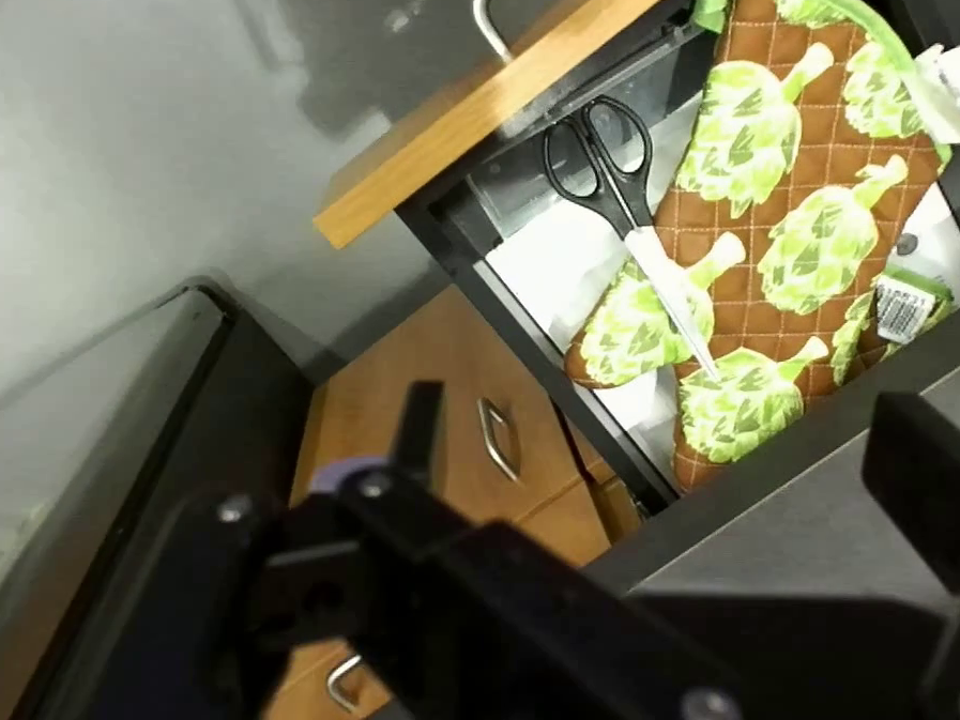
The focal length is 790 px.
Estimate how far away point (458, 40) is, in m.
1.161
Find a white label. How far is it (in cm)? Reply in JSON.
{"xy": [905, 304], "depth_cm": 47.0}
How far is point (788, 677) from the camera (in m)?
0.083
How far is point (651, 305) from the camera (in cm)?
42.6
